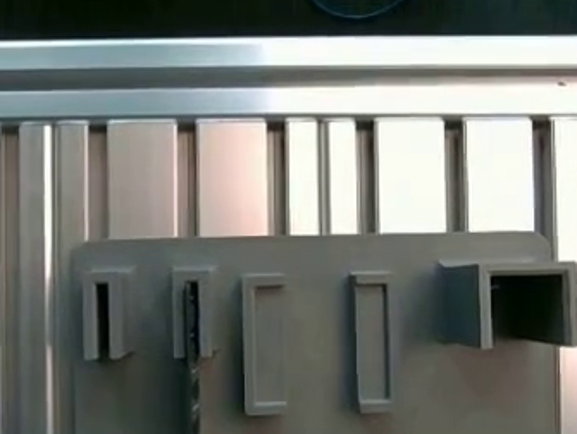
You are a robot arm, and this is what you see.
Along the viewing direction, how far away is the spot at (104,419)?

284 mm

quick q: the spot at (350,109) farther from cam than the spot at (173,12)? True or false?

False

Check whether the distance from the camera to the spot at (161,95) is below 170 mm. True or false?

False

Going by depth from the camera, is the spot at (474,243) the nearer one relative to the spot at (9,19)? True or false?

True

Camera distance of the spot at (371,85)?

319 mm

So how far is the spot at (9,19) from the spot at (371,85)?

951 mm

